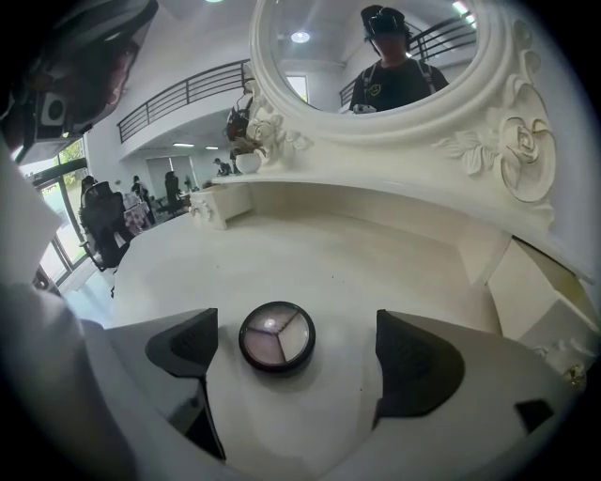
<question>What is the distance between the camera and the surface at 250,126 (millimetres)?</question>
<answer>325 mm</answer>
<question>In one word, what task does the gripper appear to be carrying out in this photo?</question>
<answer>Grasping</answer>
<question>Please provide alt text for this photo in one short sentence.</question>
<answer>A gripper's open jaws flank a round makeup compact on a dressing table with an ornate mirror.</answer>
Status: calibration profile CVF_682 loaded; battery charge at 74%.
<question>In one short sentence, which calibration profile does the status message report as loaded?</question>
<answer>The loaded calibration profile is CVF_682.</answer>
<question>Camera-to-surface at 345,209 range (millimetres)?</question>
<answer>272 mm</answer>
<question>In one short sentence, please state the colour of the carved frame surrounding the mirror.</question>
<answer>The carved frame is creamy white.</answer>
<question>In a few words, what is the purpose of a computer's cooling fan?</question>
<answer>To prevent components from overheating</answer>
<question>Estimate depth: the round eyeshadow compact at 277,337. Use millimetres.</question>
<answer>83 mm</answer>
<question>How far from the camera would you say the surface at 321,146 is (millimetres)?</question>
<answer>252 mm</answer>
